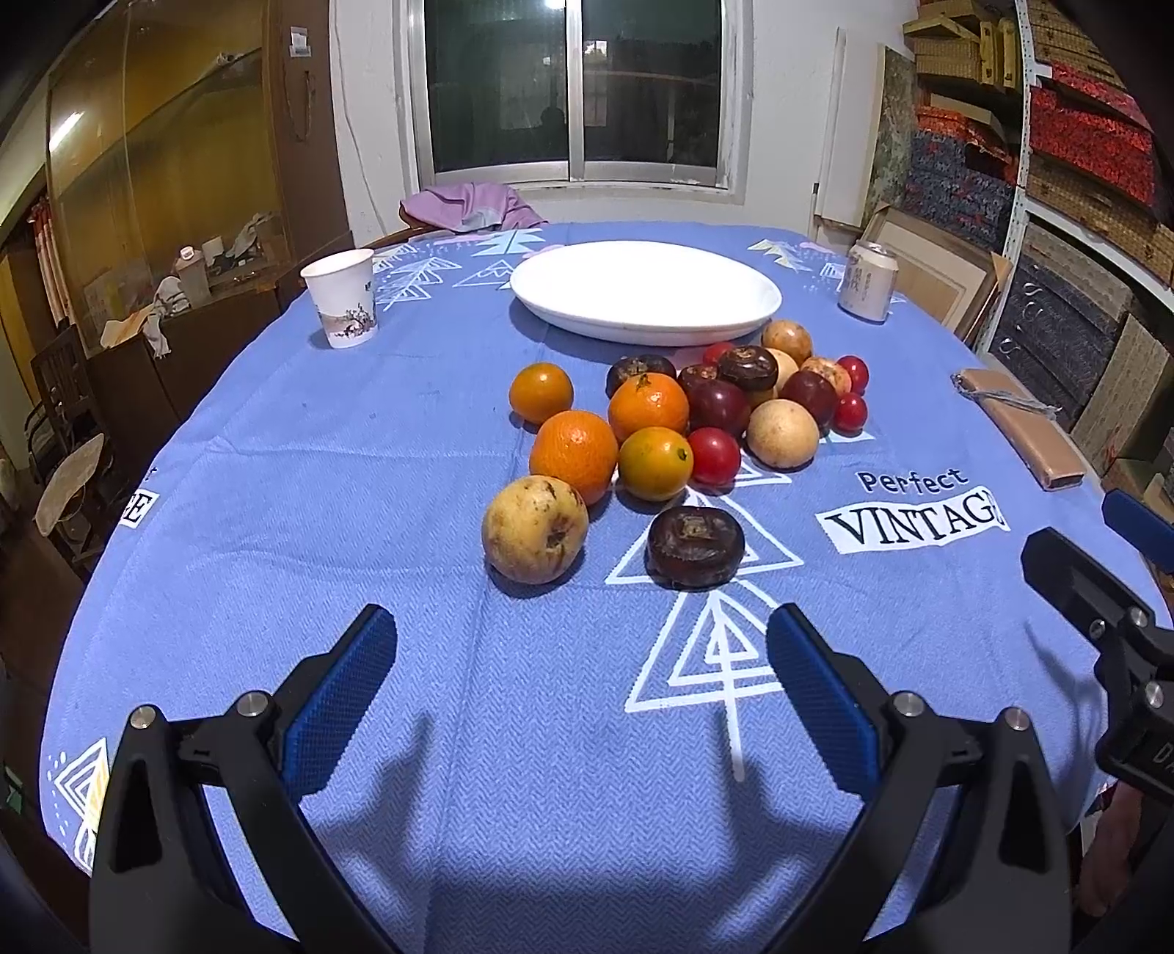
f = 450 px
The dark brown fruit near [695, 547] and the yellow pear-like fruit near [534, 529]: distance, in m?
0.068 m
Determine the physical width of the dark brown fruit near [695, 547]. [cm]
4.3 cm
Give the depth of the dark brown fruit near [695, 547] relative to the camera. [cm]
18.5 cm
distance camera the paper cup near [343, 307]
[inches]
13.8 in
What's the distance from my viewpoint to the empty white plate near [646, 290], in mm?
438 mm
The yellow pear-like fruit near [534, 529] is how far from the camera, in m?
0.173 m
